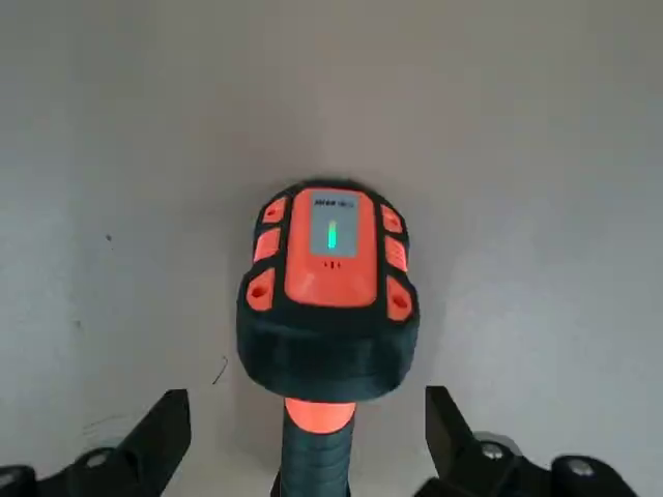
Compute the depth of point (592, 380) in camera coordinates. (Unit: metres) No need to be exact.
0.23m.

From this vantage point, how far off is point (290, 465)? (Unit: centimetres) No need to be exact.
17cm.

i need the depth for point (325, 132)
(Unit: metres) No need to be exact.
0.20m.

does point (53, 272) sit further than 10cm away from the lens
Yes.

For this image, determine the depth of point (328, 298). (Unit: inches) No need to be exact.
5in.

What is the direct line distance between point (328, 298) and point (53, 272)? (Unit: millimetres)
170mm.

